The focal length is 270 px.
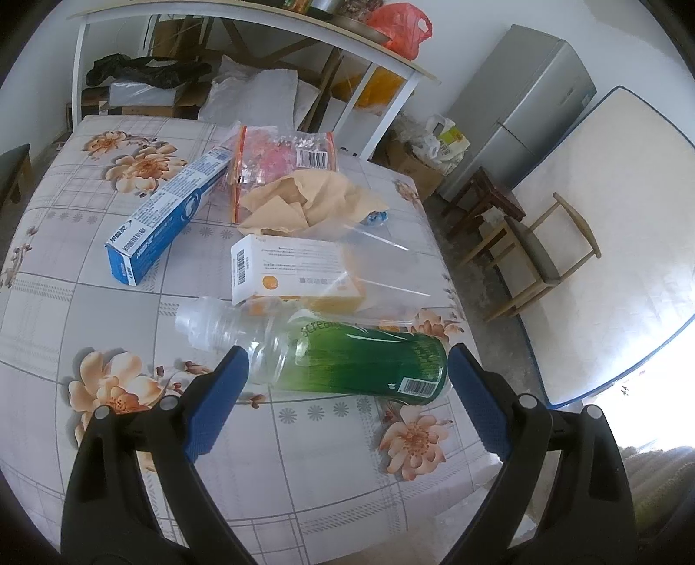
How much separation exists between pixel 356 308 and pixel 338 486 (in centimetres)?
18.3

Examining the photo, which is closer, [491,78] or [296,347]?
[296,347]

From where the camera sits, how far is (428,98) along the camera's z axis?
5.679 feet

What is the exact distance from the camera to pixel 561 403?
105.7 cm

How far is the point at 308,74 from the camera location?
1.178 meters

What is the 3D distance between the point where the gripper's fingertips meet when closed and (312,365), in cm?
5.8

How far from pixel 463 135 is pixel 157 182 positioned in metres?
1.971

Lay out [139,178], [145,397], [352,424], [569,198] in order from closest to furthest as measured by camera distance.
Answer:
[145,397] < [352,424] < [139,178] < [569,198]

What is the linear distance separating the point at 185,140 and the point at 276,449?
45.6cm

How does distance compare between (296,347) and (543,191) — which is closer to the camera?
(296,347)

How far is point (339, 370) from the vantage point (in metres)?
0.185

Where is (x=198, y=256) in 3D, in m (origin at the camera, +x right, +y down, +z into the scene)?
(-0.156, -0.021, 0.246)

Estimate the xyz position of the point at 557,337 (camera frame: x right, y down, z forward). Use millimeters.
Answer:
(1223, 358, 1188)

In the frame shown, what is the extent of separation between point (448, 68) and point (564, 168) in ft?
3.761

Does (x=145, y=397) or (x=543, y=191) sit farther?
(x=543, y=191)

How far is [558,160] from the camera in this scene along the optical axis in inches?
50.96

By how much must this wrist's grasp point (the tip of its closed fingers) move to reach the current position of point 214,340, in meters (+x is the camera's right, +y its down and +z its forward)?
(-0.093, 0.010, 0.034)

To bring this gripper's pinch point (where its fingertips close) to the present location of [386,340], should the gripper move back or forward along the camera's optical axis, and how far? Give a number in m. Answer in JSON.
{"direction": "forward", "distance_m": 0.081}

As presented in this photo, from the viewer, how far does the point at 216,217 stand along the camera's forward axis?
0.284m

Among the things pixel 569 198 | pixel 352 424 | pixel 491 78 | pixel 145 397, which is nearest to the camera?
pixel 145 397

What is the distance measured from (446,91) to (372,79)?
83.6 centimetres

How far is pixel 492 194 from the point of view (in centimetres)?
127.5

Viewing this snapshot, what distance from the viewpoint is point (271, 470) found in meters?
0.163

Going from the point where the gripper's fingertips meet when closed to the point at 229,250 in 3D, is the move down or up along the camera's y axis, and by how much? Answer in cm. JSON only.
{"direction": "up", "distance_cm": 6.3}

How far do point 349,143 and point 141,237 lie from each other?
1.567 m

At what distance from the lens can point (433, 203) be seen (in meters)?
1.784

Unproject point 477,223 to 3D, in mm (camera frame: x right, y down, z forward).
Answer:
(938, -389, 1764)
